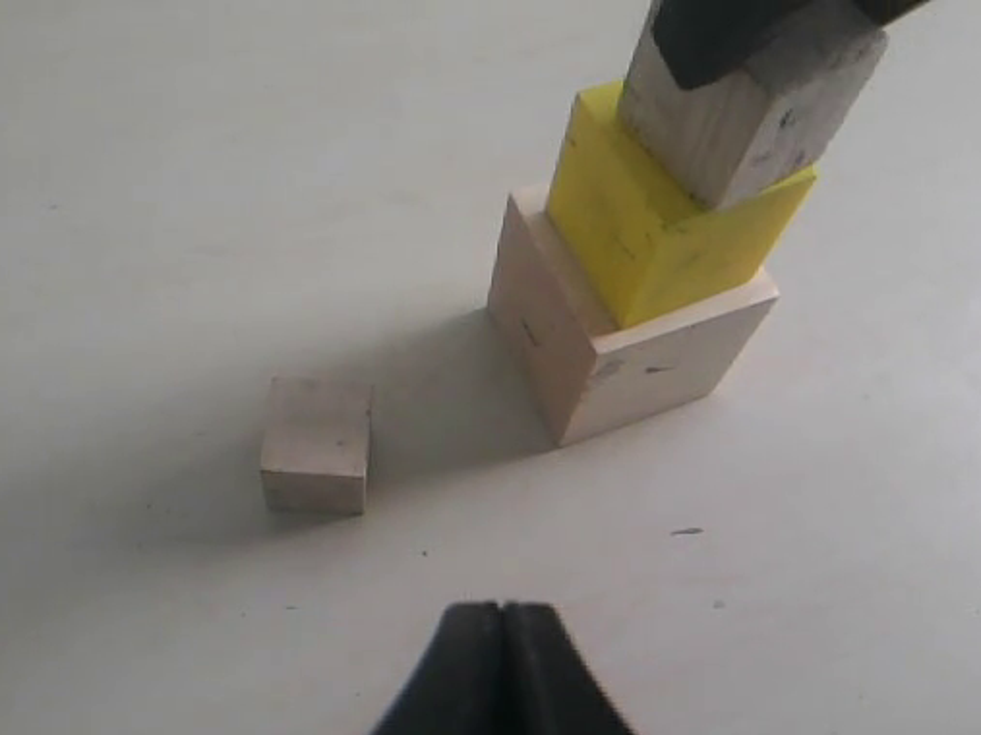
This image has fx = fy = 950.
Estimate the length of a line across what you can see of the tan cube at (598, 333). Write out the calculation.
Physical size ≈ 10.5 cm
Edge pixels: (490, 292), (718, 378)
Apparent size = √((718 - 490)² + (378 - 292)²) = 244 px
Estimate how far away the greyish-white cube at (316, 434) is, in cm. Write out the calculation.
Physical size ≈ 5.3 cm
Edge pixels: (311, 512), (321, 381)
Apparent size = √((321 - 311)² + (512 - 381)²) = 131 px
Distance from the camera = focal length · physical size / apparent size = 950 · 5.3 / 131 = 38.4 cm
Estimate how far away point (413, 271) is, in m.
0.44
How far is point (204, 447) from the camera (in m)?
0.39
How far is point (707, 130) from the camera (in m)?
0.27
